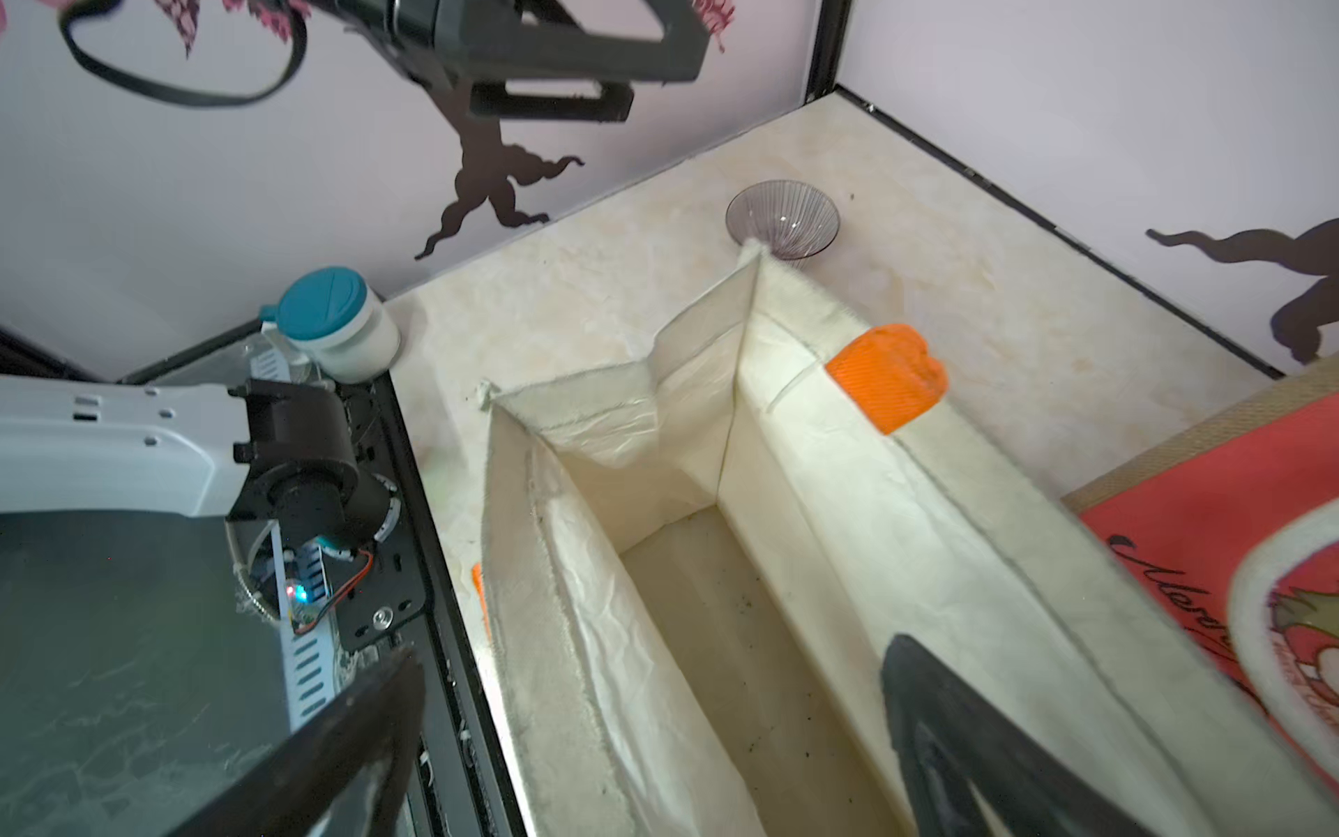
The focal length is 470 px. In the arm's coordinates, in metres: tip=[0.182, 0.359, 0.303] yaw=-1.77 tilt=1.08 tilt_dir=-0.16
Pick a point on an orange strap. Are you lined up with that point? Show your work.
Orange strap: pixel (886, 370)
Where the gripper would land if lowered straight down: (688, 731)
Error right in the image ≈ 0.089 m
Error up in the image ≈ 0.108 m
Image right, in the arm's axes = (cos(yaw), sin(yaw)) = (cos(-1.77), sin(-1.77)) = (-0.198, -0.980)
Image up, in the arm's axes = (-sin(yaw), cos(yaw)) = (0.980, -0.198)
Move = error right · image right + error up · image up = 0.089 · (-0.198, -0.980) + 0.108 · (0.980, -0.198) = (0.088, -0.109) m
Goal = tip + move = (0.182, 0.359) + (0.088, -0.109) = (0.270, 0.250) m
Distance to move = √(0.088² + (-0.109)²) = 0.140 m
Lined up (within 0.02 m)? 0.140 ≥ 0.02, so no
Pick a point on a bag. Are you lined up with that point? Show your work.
Bag: pixel (653, 547)
Where the gripper would land if lowered straight down: (688, 731)
Error right in the image ≈ -0.025 m
Error up in the image ≈ 0.118 m
Image right, in the arm's axes = (cos(yaw), sin(yaw)) = (cos(-1.77), sin(-1.77)) = (-0.198, -0.980)
Image up, in the arm's axes = (-sin(yaw), cos(yaw)) = (0.980, -0.198)
Move = error right · image right + error up · image up = -0.025 · (-0.198, -0.980) + 0.118 · (0.980, -0.198) = (0.121, 0.001) m
Goal = tip + move = (0.182, 0.359) + (0.121, 0.001) = (0.303, 0.360) m
Distance to move = √(0.121² + 0.001²) = 0.121 m
Lined up (within 0.02 m)? 0.121 ≥ 0.02, so no
